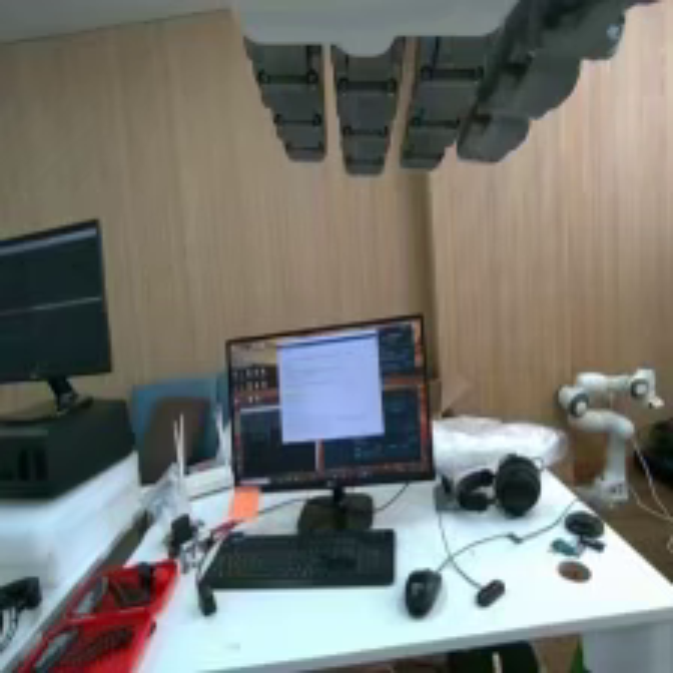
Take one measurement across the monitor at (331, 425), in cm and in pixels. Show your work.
Real size ≈ 53.0 cm
Edge pixels: (233, 433), (428, 418)
Size in the image = √((428 - 233)² + (433 - 418)²) = 196 px
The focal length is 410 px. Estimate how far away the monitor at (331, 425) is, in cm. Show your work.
Distance = focal length × real size / size in the image = 410 × 53.0 / 196 = 110.9 cm
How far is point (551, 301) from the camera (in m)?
2.571
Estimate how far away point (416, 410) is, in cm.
106.6
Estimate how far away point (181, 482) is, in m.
1.227
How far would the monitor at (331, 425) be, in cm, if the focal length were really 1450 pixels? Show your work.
Distance = focal length × real size / size in the image = 1450 × 53.0 / 196 = 392.1 cm
